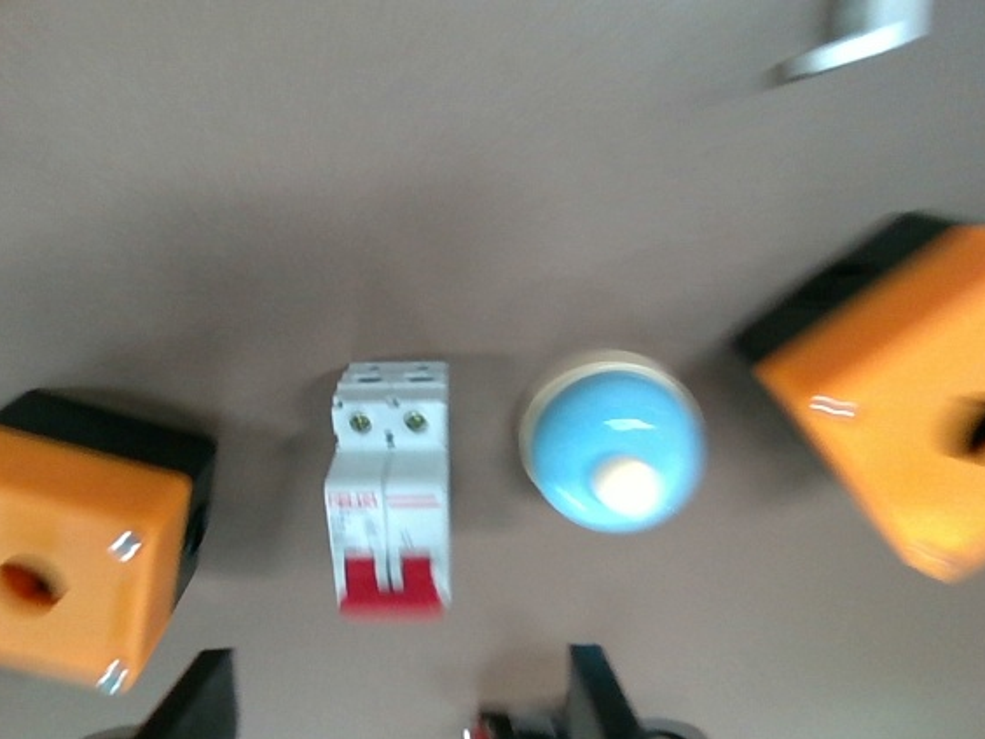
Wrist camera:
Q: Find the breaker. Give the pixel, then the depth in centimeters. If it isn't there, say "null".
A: [392, 486], 20 centimeters
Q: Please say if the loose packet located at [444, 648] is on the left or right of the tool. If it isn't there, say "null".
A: null
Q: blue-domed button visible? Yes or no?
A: yes
